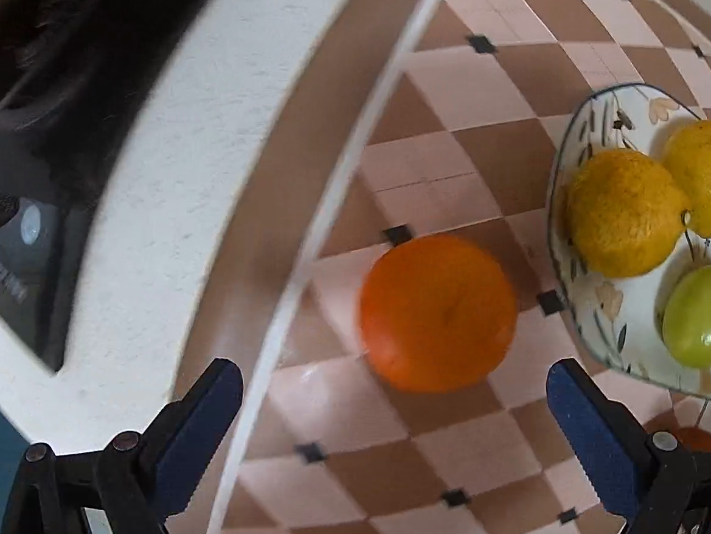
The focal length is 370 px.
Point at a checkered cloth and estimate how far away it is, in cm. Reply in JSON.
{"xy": [451, 95], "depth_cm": 17.7}
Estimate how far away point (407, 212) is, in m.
0.174
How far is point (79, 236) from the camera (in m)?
0.163
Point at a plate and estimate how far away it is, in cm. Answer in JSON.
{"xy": [603, 326], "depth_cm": 16.0}
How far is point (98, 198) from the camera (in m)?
0.166
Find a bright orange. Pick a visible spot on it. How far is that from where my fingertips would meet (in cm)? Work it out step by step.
Where the fingertips would meet: at (392, 349), depth: about 13.1 cm
Bright orange: at (437, 312), depth: about 12.5 cm
Ahead = object depth - fingertip depth = 12.5 - 13.1 = -0.6 cm
Right of the fingertips: about 1.5 cm
Down from the fingertips: about -1.4 cm
Total distance = sqrt(ahead^2 + right^2 + down^2) = sqrt((-0.6)^2 + 1.5^2 + (-1.4)^2) = 2.1 cm
